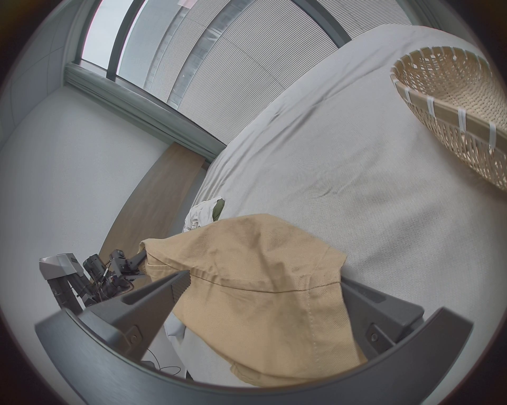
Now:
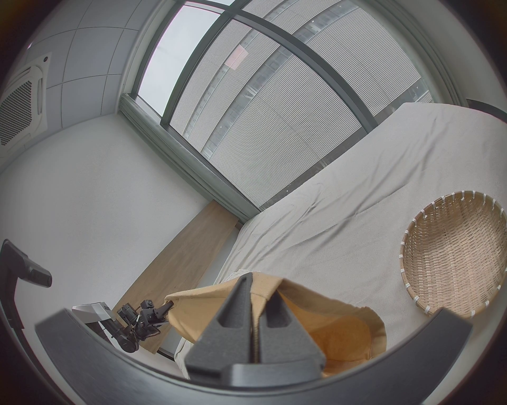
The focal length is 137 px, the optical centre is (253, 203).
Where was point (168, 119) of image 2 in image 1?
[114, 70]
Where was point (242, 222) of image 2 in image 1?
[209, 161]
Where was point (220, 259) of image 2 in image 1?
[189, 202]
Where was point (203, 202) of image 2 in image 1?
[163, 146]
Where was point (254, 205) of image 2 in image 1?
[221, 141]
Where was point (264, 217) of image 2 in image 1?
[229, 147]
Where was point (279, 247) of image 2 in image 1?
[240, 165]
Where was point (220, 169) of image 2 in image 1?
[176, 106]
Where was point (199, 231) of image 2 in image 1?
[161, 176]
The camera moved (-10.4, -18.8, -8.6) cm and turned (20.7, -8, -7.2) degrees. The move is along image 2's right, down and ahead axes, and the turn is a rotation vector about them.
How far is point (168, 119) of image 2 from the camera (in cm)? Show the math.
Match in image 1: (114, 70)
Lens distortion: too large to triangulate
Depth ≈ 135.5 cm
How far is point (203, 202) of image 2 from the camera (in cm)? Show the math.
Match in image 1: (163, 146)
Lens distortion: too large to triangulate
Depth ≈ 154.8 cm
